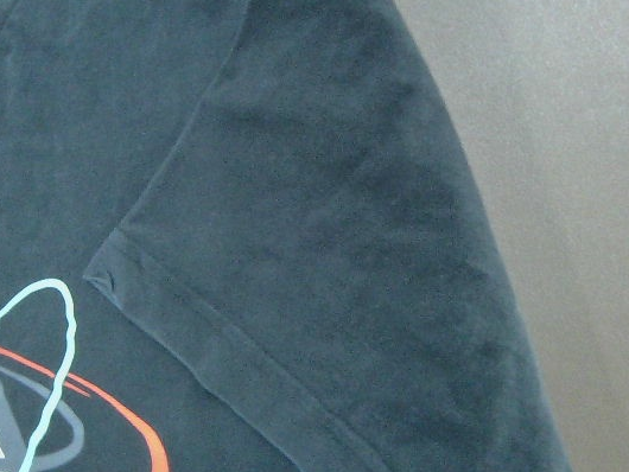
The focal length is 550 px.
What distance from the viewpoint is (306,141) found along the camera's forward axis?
0.192 m

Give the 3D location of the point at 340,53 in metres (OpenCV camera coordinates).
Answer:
(0.009, -0.062, 0.188)

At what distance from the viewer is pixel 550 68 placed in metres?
0.183

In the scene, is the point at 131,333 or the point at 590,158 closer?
the point at 590,158

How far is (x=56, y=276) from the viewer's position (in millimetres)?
227

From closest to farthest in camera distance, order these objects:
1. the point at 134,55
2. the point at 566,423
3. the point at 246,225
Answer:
the point at 566,423 < the point at 246,225 < the point at 134,55

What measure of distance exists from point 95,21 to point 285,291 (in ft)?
0.479

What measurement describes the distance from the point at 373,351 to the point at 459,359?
27 mm

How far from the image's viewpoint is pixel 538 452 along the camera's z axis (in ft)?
0.514

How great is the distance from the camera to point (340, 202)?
0.186m

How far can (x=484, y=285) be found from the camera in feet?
0.542

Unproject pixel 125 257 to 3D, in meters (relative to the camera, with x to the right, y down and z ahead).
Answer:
(-0.075, 0.009, 0.215)

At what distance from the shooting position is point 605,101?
17.8cm

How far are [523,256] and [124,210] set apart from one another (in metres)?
0.152

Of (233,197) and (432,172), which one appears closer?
(432,172)

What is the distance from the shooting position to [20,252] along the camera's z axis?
0.767 ft

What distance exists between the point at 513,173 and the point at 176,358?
0.453 feet

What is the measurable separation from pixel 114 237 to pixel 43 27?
106 mm

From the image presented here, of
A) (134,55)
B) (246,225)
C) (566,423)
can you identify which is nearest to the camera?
(566,423)

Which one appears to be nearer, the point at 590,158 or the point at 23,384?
the point at 590,158

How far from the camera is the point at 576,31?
0.599 ft

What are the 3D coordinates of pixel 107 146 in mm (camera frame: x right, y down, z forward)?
(-86, -37, 226)

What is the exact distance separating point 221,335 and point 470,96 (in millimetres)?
122
